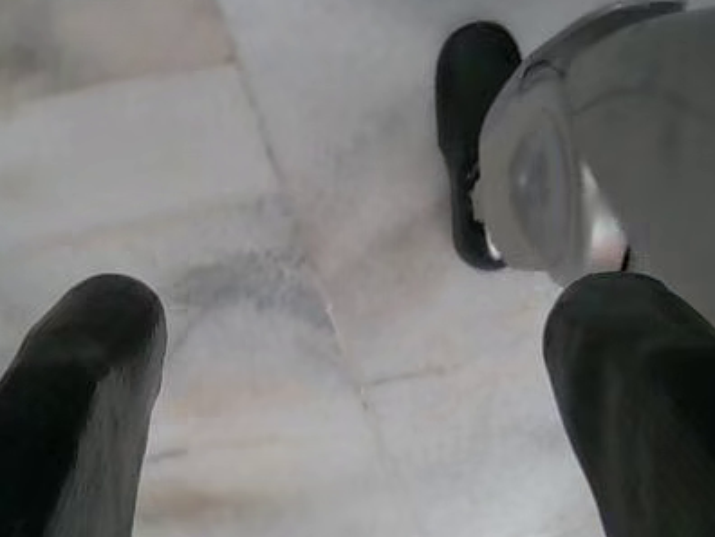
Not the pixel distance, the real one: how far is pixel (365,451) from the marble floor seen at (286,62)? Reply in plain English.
roughly 33.5 cm
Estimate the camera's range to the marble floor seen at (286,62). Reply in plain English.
Estimated at 56.2 cm.
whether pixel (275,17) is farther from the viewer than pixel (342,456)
no
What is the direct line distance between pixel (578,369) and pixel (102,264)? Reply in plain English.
Around 55.8 cm.
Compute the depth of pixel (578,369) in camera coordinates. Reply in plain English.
The camera is 9.4 cm from pixel (578,369).
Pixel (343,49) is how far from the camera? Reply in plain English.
56.1 cm, roughly.
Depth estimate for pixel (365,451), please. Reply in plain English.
The depth is 63.7 cm.
